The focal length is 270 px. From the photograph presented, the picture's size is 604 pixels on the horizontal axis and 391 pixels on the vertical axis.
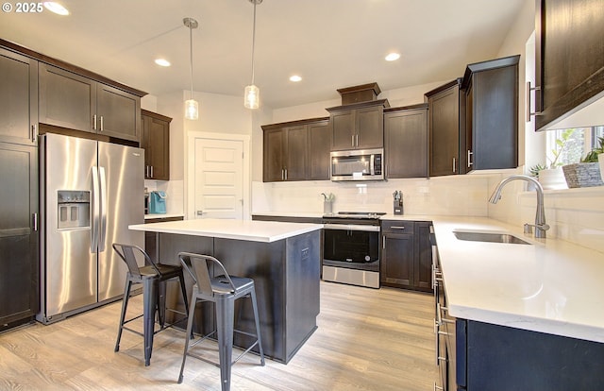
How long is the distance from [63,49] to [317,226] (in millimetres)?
3400

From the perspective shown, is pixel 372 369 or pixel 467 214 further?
pixel 467 214

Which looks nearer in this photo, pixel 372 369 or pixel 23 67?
pixel 372 369

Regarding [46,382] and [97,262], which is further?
[97,262]

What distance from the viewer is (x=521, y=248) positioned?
132cm

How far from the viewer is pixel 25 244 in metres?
2.43

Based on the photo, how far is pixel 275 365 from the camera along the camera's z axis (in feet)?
6.16

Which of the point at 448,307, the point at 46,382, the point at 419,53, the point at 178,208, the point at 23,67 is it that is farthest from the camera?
the point at 178,208

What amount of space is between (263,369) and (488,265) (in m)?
1.59

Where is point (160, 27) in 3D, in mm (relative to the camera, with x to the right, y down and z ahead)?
(-1376, -1633, 2594)

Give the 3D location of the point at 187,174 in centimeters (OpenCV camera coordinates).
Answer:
(-177, -33, 411)

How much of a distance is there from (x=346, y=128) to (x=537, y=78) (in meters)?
2.95

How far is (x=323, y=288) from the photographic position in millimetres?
3518

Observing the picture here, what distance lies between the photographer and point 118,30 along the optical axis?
2.63m

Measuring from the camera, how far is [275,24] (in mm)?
2521

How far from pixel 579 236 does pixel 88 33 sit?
4.22 m

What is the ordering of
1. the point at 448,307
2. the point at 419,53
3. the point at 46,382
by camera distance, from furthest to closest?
the point at 419,53, the point at 46,382, the point at 448,307

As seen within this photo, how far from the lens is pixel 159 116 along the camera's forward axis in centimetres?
399

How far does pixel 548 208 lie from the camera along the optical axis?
5.74 ft

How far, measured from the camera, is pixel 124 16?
242 cm

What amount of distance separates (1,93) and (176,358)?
267cm

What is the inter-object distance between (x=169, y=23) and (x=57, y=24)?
1.05 metres

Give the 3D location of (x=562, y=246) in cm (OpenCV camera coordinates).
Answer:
(136, 26, 138)
